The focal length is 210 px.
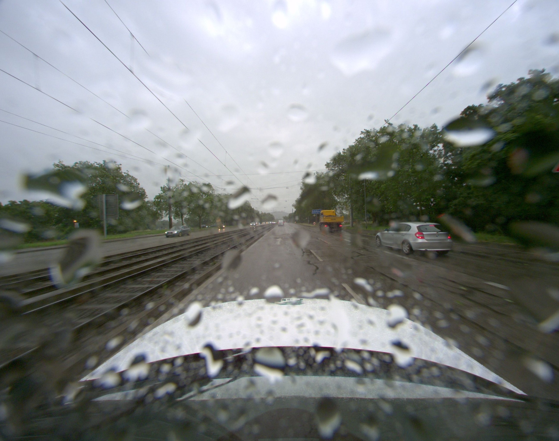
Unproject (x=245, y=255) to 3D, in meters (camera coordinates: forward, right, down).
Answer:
(9.72, -1.74, 1.65)

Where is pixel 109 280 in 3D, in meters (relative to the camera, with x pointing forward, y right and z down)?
(6.21, -5.15, 1.80)

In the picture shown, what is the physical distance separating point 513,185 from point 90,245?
31.5 metres

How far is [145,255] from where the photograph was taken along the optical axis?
37.6 ft

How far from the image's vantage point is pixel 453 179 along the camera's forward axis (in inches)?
811

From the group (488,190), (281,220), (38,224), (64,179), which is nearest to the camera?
(488,190)

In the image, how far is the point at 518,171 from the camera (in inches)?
384

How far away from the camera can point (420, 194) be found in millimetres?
22479

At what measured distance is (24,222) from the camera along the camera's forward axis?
80.6 ft

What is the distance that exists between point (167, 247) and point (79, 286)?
9962 millimetres

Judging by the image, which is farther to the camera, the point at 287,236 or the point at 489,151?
the point at 287,236

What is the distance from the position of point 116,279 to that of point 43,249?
678 inches

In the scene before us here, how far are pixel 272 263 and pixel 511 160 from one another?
12.4 metres

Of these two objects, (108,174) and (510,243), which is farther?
(108,174)

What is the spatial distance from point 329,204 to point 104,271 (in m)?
61.6

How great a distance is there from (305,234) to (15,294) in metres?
19.7

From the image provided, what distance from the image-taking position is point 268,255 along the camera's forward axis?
946 centimetres

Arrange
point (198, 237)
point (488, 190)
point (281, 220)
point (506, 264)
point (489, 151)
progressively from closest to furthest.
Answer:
point (506, 264) → point (489, 151) → point (488, 190) → point (198, 237) → point (281, 220)

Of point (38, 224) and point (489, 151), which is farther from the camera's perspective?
point (38, 224)

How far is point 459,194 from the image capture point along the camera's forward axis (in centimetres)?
1639

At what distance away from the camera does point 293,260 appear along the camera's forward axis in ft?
26.2

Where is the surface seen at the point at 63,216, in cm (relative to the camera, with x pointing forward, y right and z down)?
(3831, -4027, -42)

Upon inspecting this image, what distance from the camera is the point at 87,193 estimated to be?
1574 inches
